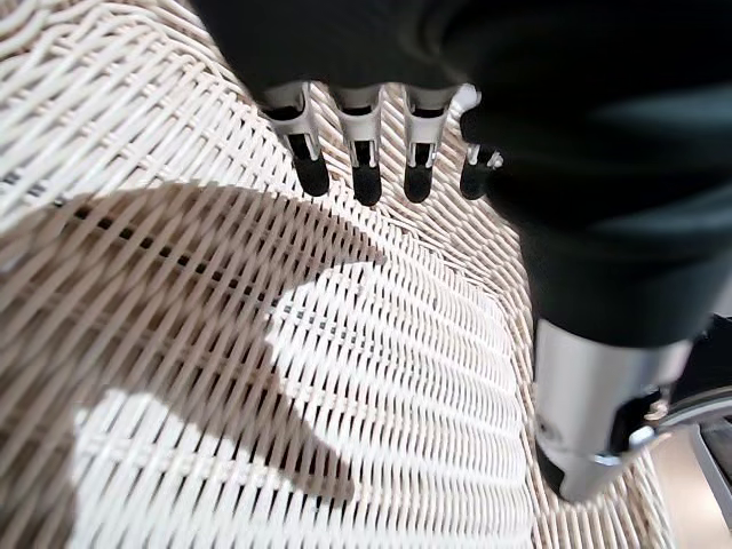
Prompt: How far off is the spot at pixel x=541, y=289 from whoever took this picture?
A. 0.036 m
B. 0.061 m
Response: B

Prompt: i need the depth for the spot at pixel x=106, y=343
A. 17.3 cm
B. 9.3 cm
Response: B

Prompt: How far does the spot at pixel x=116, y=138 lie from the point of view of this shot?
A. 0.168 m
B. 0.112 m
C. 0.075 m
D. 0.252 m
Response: B

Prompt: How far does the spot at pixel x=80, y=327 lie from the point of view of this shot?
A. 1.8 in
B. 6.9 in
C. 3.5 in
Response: C

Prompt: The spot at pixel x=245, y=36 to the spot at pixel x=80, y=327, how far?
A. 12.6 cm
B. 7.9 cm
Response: B

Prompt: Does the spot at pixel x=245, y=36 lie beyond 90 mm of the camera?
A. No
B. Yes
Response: A

